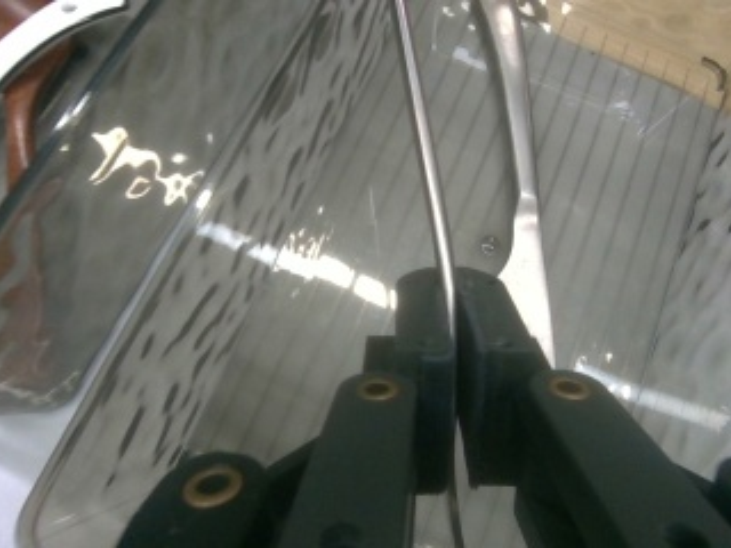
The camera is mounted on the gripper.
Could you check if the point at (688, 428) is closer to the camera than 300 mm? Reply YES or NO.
YES
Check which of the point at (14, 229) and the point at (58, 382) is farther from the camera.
the point at (58, 382)
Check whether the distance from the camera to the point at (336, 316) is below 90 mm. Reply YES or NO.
NO
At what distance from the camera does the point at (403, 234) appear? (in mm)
about 200 mm
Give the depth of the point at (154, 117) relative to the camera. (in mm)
about 157 mm
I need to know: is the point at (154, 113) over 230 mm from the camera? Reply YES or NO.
NO
